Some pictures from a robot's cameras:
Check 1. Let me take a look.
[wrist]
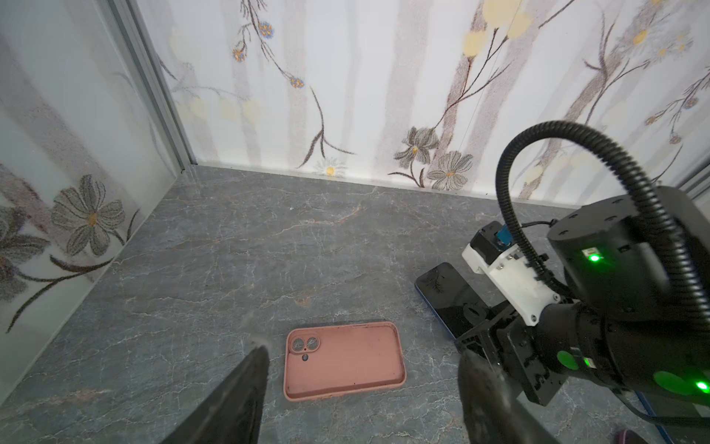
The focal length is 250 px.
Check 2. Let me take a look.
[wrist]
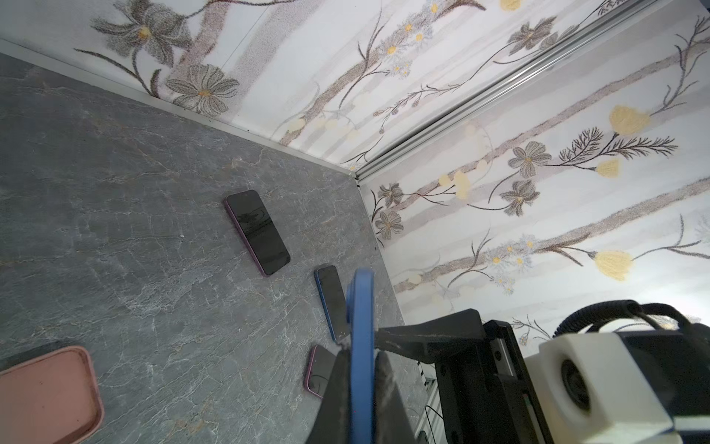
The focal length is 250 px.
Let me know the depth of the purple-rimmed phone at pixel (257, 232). roughly 17.2in
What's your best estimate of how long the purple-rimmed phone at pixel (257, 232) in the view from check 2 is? roughly 5.7in
